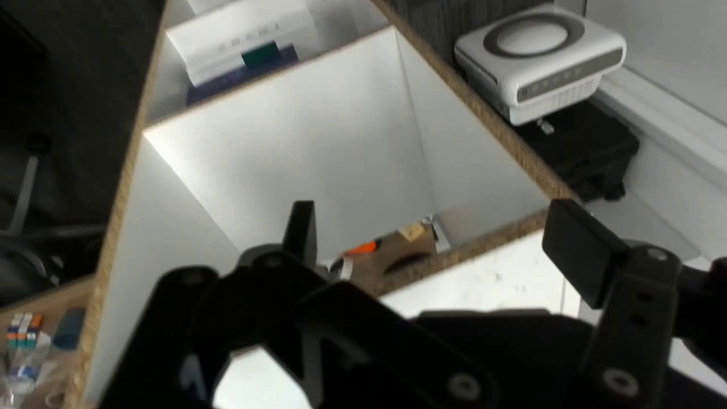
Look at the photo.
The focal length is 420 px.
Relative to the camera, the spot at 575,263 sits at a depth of 5.4in.
